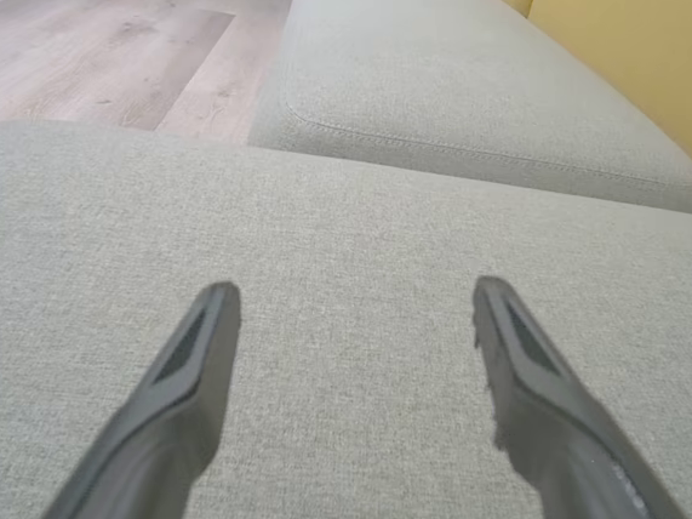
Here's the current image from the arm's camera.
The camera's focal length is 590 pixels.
### Please tell me the depth of the spot at (135,267) as seen from the camera. No need to be exact. Don't use digits.
thirty-one centimetres

### The spot at (444,378) is how far from the camera? No need to be exact. Don't use digits.
twenty-eight centimetres

### What's farther from the viewpoint: the spot at (449,359) or the spot at (346,149)?
the spot at (346,149)

### what depth is the spot at (399,386) at
No need to be exact. Don't use digits.
twenty-seven centimetres

### Measure the spot at (45,381) to the spot at (399,386), straight line. No need to be exact. Don't use digits.
fifteen centimetres

### Measure how far the spot at (444,378) and the spot at (135,468) are from each other. No need to be exact. Don't use digits.
twenty-two centimetres

### Farther one, the spot at (135,468) or the spot at (45,381)?
the spot at (45,381)

### Q: distance between the spot at (449,359) and the spot at (346,149)? No need to be exact. Don't use digits.
forty centimetres

